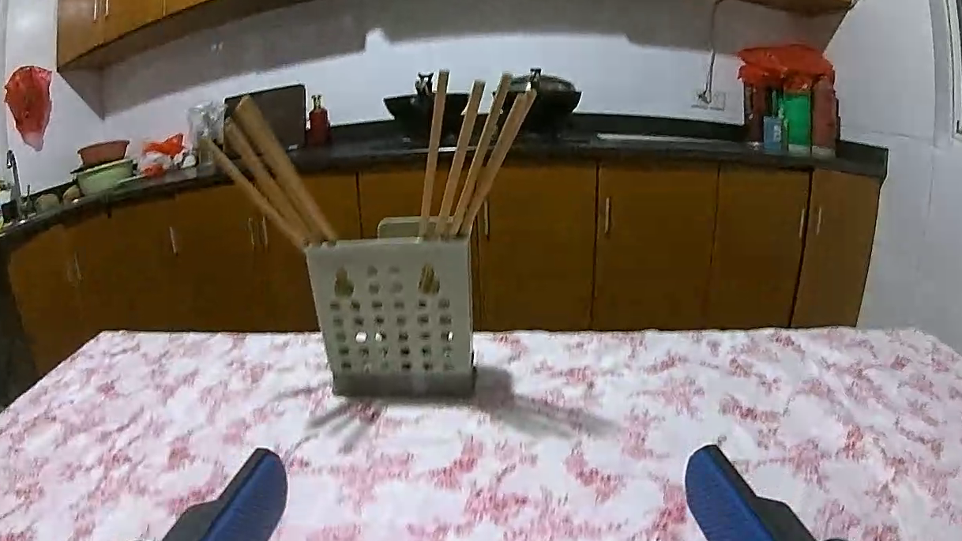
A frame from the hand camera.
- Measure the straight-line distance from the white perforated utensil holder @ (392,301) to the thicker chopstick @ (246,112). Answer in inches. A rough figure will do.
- 7 inches
